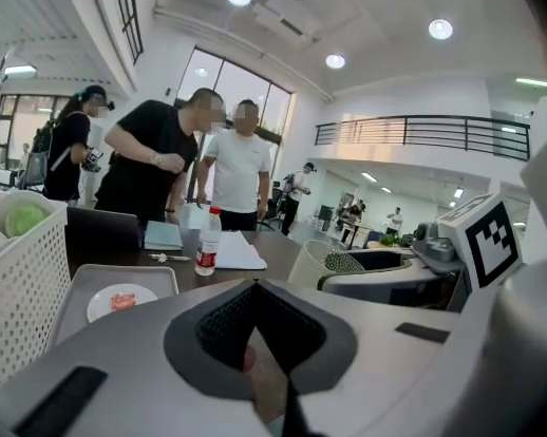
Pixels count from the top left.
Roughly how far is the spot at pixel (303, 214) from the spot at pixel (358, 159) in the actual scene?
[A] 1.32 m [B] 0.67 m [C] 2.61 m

C

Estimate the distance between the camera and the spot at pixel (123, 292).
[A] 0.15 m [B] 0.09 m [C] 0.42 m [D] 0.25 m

D

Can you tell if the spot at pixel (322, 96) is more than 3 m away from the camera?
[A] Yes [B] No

A

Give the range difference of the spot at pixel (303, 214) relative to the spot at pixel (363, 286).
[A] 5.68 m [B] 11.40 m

A

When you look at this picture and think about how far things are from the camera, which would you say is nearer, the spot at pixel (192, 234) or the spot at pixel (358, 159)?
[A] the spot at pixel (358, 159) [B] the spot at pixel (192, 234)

B

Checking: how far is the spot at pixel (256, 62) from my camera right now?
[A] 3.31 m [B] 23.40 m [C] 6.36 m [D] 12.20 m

A

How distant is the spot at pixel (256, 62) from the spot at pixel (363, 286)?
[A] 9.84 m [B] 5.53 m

B

